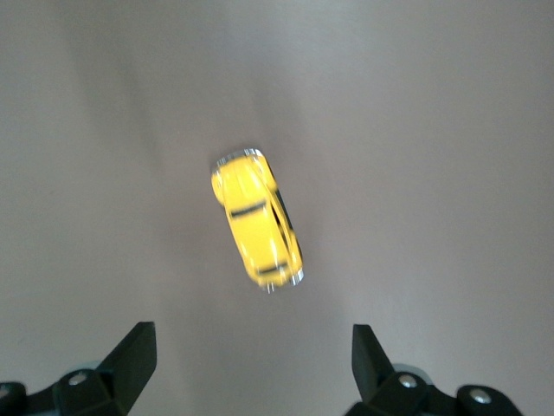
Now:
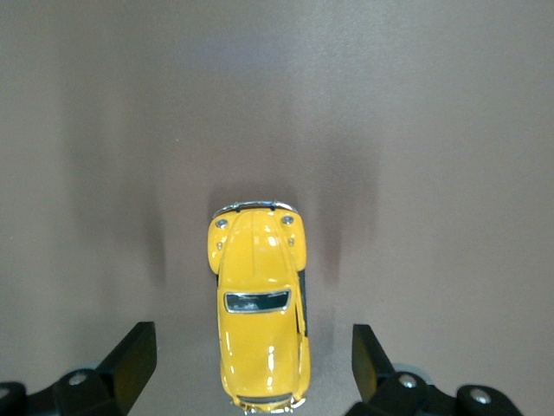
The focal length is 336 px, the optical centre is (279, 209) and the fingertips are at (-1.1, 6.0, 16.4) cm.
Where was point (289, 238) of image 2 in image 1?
[258, 169]
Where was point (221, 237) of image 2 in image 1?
[219, 181]
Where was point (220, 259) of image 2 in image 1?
[222, 194]
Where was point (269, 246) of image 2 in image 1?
[248, 177]
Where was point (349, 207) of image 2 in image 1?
[289, 138]
